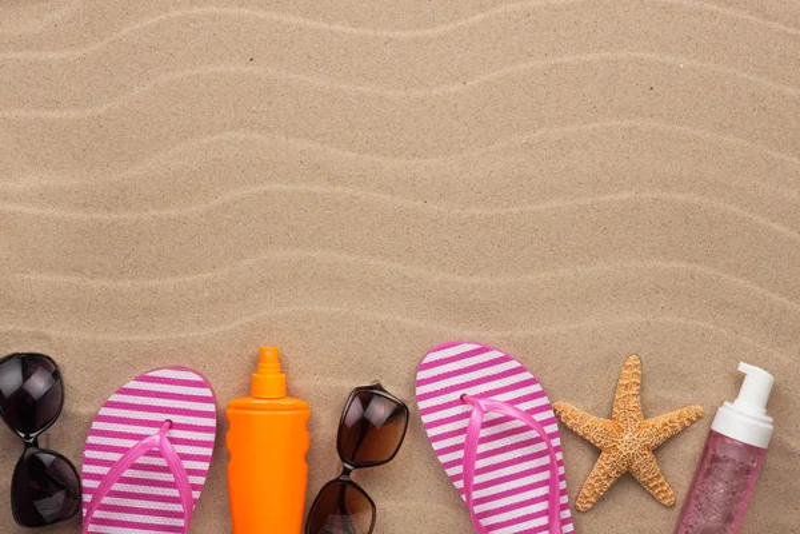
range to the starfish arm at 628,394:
94.9 cm
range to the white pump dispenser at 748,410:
92.8 cm
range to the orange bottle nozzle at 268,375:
91.9 cm
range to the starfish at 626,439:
94.4 cm
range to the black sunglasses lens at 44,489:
93.3 cm
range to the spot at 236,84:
94.8 cm
